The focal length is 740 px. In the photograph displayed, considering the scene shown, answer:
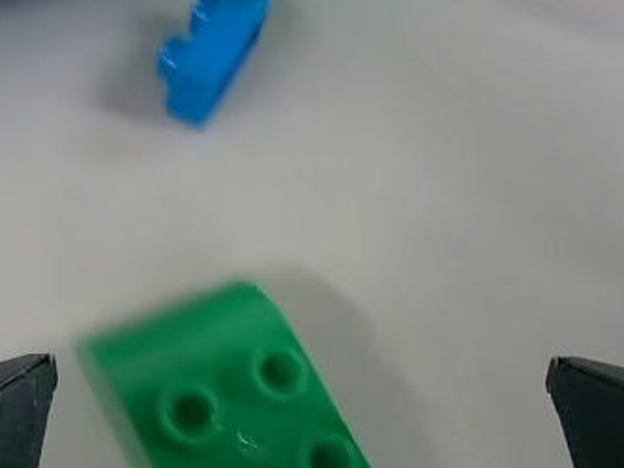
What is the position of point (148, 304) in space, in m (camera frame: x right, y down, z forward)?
(-0.031, 0.013, 0.138)

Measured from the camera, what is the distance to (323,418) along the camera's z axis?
127 mm

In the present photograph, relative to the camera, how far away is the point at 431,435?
0.443ft

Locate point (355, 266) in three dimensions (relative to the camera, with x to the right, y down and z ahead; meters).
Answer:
(0.009, 0.007, 0.153)

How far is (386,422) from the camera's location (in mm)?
135

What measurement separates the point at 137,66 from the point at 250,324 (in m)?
0.069

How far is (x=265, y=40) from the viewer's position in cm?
18.0

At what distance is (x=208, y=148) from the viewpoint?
16.1cm

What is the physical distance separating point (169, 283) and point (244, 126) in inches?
1.72

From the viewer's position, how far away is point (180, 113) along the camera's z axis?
162mm

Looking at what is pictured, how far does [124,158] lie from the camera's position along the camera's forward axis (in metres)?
0.156

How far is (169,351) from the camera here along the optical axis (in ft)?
0.424

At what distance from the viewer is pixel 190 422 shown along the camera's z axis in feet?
0.400

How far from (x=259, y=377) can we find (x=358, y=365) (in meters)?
0.022

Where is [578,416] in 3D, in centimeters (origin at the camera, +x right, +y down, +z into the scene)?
(3.5, 2.4, 9.7)
